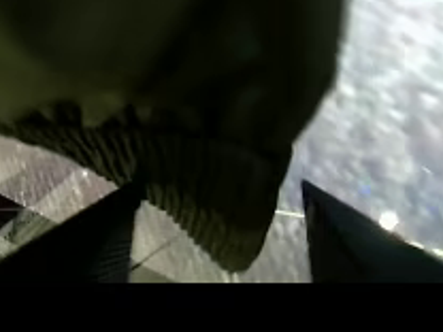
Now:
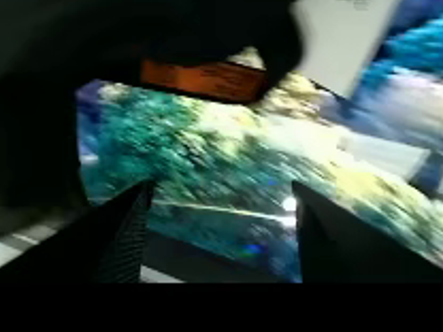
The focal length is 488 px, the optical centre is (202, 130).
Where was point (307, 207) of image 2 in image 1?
on the gripper
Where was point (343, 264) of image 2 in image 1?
on the gripper
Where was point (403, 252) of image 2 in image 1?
on the gripper
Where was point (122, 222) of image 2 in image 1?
on the gripper
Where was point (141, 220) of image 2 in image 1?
on the gripper
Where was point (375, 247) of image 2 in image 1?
on the gripper
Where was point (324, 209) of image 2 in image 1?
on the gripper
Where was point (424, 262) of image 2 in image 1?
on the gripper
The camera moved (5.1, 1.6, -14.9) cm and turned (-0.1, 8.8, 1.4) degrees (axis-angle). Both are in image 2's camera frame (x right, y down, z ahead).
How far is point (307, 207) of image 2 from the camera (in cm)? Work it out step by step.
Same point in image 1: it moves with the camera, so can't triangulate
Depth ≈ 14.4 cm
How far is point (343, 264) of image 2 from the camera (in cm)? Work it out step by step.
Same point in image 1: it moves with the camera, so can't triangulate
Depth ≈ 11.7 cm
